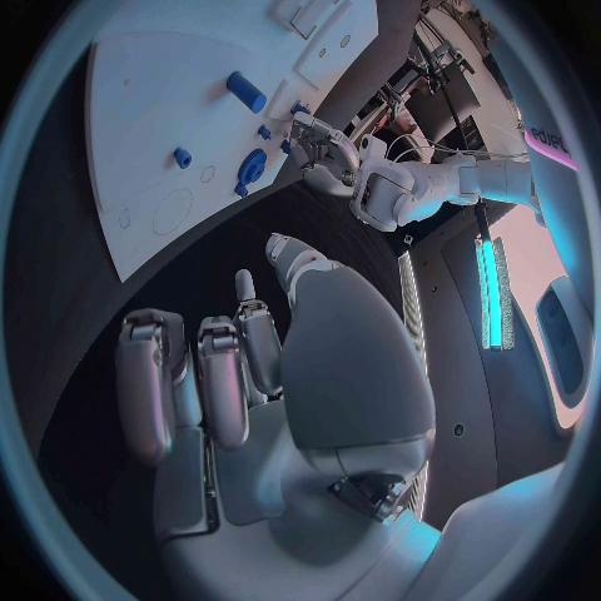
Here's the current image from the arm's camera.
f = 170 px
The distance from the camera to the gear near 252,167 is 26cm.
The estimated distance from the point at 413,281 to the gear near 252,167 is 256cm.
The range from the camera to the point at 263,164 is 27cm.
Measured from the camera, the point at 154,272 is 25cm away.
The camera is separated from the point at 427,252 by 212cm.
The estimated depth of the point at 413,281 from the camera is 209cm.
